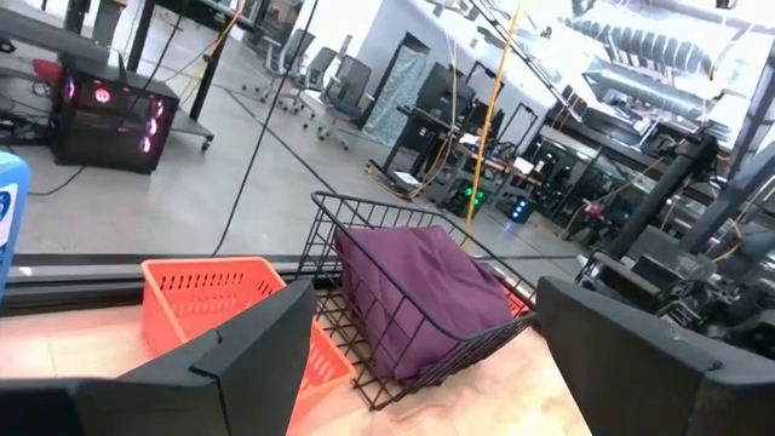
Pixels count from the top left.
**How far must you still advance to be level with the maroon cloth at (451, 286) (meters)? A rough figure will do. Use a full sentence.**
Along the tool axis, the maroon cloth at (451, 286) sits beyond the tool tip by 0.33 m.

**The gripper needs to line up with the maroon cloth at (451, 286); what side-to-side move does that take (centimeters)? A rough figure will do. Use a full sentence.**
The side offset from the fingertips to the maroon cloth at (451, 286) works out to 6 cm right.

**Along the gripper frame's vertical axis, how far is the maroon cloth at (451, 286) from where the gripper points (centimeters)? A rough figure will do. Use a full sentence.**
The up/down offset of the maroon cloth at (451, 286) from the tool axis, in the gripper's own frame, is 18 cm down.

